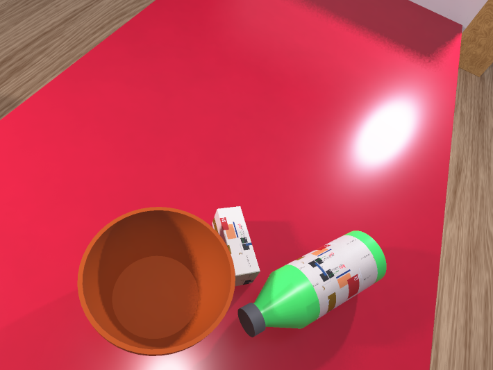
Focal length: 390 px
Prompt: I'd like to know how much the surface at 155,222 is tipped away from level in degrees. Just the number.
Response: 75

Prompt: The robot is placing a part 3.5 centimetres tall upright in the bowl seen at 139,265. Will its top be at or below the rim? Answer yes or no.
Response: Yes

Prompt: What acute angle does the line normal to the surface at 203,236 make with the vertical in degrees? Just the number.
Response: 77

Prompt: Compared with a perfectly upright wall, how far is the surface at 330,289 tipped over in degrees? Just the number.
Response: 60

